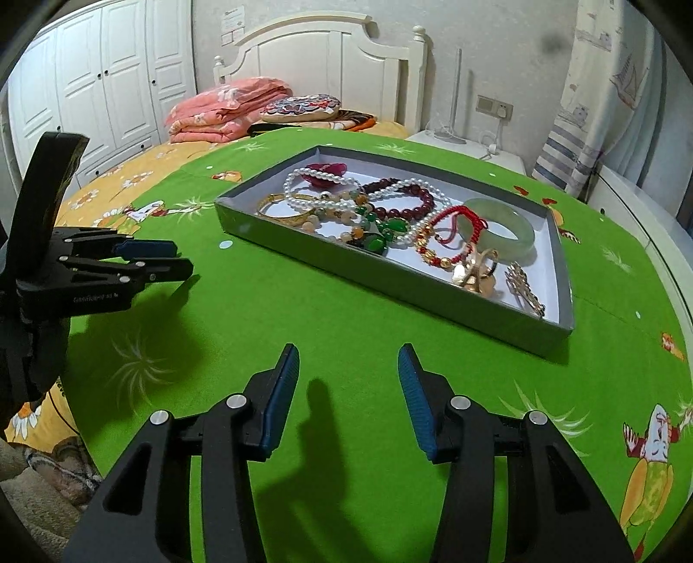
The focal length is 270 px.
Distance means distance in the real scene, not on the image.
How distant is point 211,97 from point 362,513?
165.2 cm

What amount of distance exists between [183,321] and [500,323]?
20.5 centimetres

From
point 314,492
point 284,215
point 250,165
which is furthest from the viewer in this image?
point 250,165

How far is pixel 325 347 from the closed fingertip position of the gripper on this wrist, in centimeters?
2.5

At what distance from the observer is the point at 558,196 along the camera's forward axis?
12.38 inches

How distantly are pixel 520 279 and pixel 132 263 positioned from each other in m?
0.27

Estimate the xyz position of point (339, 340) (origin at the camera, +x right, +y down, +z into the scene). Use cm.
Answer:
(-0.5, 3.1, 15.2)

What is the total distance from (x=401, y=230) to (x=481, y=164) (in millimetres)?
286

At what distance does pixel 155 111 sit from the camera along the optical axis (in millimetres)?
1400

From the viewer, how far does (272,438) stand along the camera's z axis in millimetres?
64

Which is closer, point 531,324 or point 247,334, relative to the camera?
point 531,324

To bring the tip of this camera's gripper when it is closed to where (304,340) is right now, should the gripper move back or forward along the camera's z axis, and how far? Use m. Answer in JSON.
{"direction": "forward", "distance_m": 0.023}

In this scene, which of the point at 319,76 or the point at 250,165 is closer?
the point at 250,165

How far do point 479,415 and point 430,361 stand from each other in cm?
7.8

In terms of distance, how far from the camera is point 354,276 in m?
0.18

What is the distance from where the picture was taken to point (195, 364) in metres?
0.14

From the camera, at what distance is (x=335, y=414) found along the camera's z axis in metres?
0.12

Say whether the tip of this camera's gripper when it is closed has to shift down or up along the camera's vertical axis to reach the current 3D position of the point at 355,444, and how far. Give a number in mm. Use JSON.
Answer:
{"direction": "down", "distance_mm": 38}

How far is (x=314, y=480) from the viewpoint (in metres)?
0.10

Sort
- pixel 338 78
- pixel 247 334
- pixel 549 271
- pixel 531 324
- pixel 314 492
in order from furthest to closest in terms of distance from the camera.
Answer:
pixel 338 78 → pixel 549 271 → pixel 247 334 → pixel 531 324 → pixel 314 492

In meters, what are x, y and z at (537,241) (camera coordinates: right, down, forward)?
(0.191, -0.045, 0.219)

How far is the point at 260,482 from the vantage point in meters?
0.10

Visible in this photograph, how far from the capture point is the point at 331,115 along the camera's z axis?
39.22 inches

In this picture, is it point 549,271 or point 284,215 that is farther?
point 284,215

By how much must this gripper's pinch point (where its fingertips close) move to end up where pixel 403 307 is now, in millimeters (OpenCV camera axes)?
(34, -23, 40)

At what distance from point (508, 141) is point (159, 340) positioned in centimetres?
139.9

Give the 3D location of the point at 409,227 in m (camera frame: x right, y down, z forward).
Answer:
(0.051, -0.049, 0.216)
